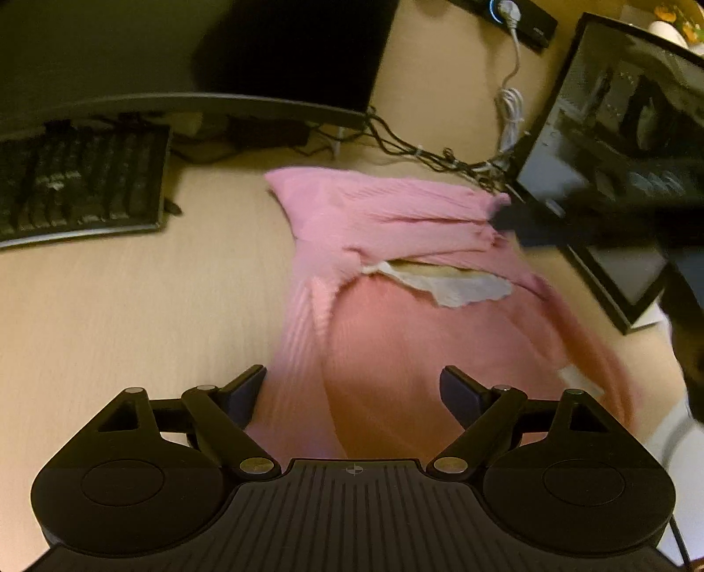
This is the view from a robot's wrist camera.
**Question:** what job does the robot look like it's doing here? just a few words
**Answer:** folding or handling clothing

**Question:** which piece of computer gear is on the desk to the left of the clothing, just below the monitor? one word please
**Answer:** keyboard

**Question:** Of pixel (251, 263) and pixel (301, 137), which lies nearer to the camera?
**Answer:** pixel (251, 263)

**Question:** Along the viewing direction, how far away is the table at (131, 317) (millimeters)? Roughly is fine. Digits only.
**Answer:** 184

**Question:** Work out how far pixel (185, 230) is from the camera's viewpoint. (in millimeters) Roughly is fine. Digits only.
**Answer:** 257

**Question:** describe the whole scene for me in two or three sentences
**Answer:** a pink, ribbed piece of clothing lies on a light wooden desk in front of a black gripper. behind it there's a dark monitor, part of a black keyboard and a tangle of cables. on the right there's a black-framed panel with a reflective surface, and a blurry dark object pokes in from the edge.

